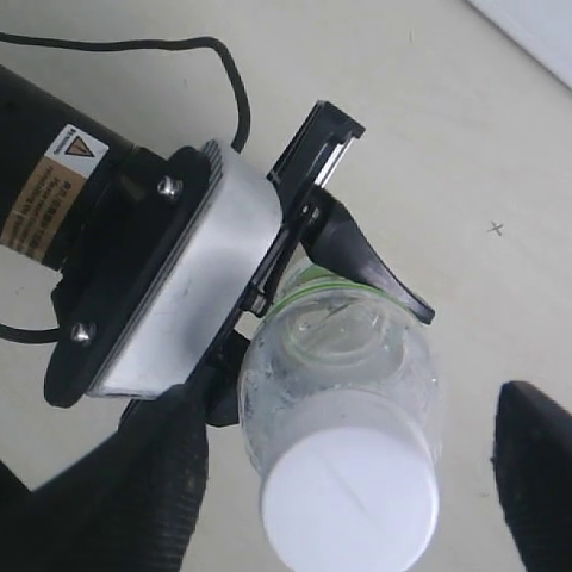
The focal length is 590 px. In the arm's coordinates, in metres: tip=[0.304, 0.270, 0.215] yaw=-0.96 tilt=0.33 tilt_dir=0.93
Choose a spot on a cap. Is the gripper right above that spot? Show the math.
Cap: at (348, 493)
Where the gripper would land: (358, 406)
Gap right in the image ≈ -0.002 m
Gap up in the image ≈ -0.018 m
Image right, in the arm's axes = (cos(yaw), sin(yaw)) = (cos(-0.96), sin(-0.96)) = (0.574, -0.819)
Image up, in the arm's axes = (-sin(yaw), cos(yaw)) = (0.819, 0.574)
Move = gap right · image right + gap up · image up = -0.002 · (0.574, -0.819) + (-0.018) · (0.819, 0.574) = (-0.016, -0.009) m
Goal = tip + move = (0.304, 0.270) + (-0.016, -0.009) = (0.288, 0.261) m
Distance to move = √((-0.016)² + (-0.009)²) = 0.018 m
Lined up (within 0.02 m)? 0.018 < 0.02, so yes
